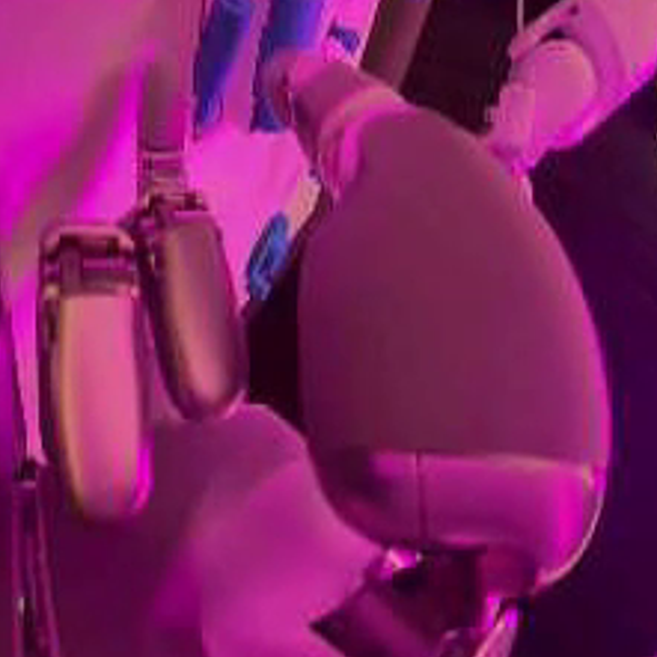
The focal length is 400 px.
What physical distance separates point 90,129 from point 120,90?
15mm

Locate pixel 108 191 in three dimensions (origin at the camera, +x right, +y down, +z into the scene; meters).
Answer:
(-0.081, -0.038, 0.129)

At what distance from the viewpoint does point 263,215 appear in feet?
1.046

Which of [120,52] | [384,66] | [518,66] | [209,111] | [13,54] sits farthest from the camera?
[384,66]

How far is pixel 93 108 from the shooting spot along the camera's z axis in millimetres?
101

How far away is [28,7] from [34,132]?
0.031 m

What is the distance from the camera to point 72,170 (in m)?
0.107

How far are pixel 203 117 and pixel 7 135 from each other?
0.079m

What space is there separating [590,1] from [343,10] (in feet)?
1.032

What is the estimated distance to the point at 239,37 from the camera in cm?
11.7

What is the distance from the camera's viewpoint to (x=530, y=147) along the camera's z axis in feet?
1.214

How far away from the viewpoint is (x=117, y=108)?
111 mm

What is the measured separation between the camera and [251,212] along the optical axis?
0.949 ft

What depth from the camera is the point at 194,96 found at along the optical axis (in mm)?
132

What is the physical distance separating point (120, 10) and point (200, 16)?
0.032 m

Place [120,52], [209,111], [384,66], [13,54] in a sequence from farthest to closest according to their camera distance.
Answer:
[384,66]
[209,111]
[120,52]
[13,54]

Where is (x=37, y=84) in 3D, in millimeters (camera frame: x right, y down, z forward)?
(-77, -48, 78)

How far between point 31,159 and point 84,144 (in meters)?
0.020

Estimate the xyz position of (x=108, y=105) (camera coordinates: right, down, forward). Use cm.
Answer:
(-7.1, -5.6, 10.6)

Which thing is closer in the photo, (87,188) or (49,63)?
(49,63)

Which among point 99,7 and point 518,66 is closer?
point 99,7

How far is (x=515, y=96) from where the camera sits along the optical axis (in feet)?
1.170
